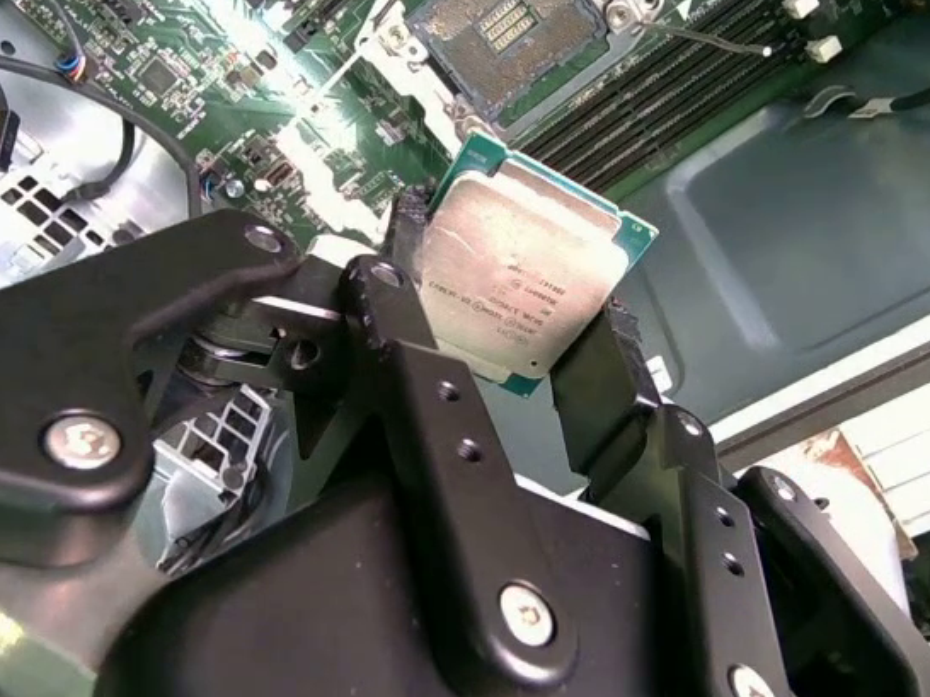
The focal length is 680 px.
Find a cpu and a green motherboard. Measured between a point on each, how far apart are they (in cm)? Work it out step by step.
Cpu: pixel (532, 254), depth ≈ 14.5 cm
Green motherboard: pixel (172, 67), depth ≈ 26.8 cm
Gap in the image plane ≈ 15.6 cm
Depth gap = 26.8 - 14.5 = 12.3 cm
Straight-line distance = √(gap in the image plane² + depth gap²) = √(15.6² + 12.3²) = 19.9 cm
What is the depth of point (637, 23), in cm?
25.3
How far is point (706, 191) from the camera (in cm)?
26.9
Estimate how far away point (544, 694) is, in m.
0.062
